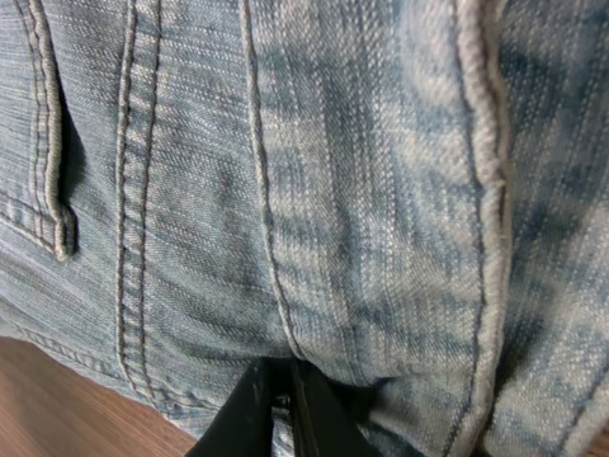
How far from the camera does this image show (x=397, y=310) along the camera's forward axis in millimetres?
78

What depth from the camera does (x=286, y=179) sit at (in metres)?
0.081

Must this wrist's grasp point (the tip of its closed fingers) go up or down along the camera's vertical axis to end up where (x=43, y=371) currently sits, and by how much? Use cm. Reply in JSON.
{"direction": "down", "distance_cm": 4.1}

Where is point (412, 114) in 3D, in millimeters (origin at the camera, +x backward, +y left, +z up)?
(-65, -17, 18)

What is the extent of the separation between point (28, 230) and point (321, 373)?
0.108m

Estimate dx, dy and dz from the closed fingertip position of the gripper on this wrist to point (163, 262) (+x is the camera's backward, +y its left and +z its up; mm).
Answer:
(-9, 33, 26)

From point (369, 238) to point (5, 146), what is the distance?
4.77 inches

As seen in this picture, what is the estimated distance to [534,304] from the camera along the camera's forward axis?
72 mm

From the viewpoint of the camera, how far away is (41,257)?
134mm

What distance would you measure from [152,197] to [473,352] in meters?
0.078

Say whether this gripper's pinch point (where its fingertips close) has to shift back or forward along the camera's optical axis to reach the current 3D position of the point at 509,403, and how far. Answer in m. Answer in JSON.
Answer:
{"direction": "back", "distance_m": 0.018}

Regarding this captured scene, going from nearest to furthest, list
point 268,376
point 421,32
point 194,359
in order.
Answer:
point 421,32 → point 268,376 → point 194,359

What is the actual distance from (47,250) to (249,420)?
0.337 ft

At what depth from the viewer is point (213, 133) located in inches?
3.45

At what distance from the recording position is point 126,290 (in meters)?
0.113

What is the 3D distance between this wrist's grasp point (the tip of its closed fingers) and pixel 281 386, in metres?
0.004

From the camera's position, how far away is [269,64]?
2.95 inches

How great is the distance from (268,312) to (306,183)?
33mm

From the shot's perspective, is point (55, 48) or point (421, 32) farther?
point (55, 48)

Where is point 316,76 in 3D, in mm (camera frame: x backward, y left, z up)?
(-72, -2, 27)

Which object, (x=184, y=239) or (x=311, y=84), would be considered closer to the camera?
(x=311, y=84)

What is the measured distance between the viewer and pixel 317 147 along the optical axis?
0.251 ft

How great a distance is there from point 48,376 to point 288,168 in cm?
20.4

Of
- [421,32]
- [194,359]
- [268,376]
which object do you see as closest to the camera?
[421,32]

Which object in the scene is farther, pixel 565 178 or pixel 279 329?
pixel 279 329

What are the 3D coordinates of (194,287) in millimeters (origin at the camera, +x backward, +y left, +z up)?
(-101, 27, -15)

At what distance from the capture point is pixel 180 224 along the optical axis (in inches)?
3.87
